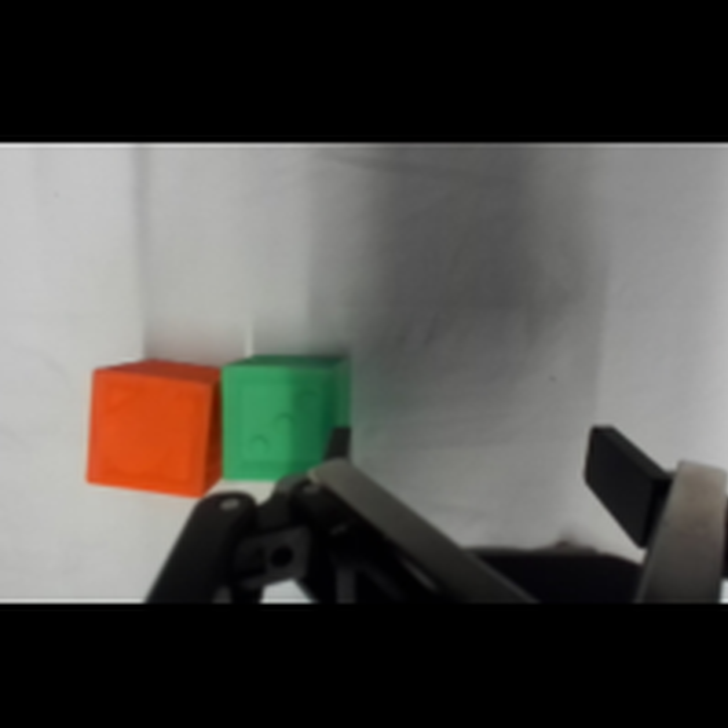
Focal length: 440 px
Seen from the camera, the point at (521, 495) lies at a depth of 24.8 cm.
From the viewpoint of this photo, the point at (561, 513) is 24.8 cm away.
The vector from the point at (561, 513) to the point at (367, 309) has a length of 16.2 cm.
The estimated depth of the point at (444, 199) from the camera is 23.7 cm.
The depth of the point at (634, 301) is 23.6 cm.
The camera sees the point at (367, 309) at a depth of 24.3 cm.
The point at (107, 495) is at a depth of 25.9 cm.
